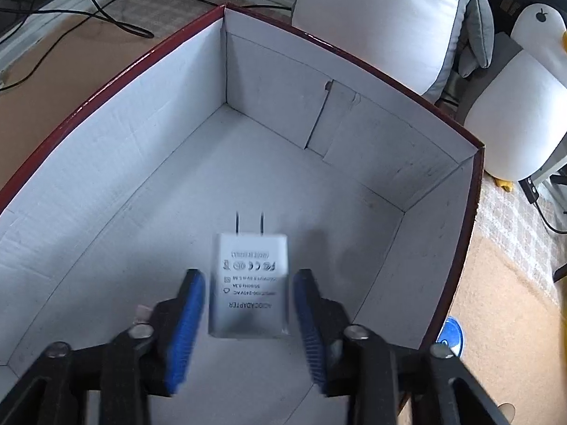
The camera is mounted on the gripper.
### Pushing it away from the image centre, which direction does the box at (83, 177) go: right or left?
left

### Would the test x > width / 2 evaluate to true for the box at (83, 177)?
no

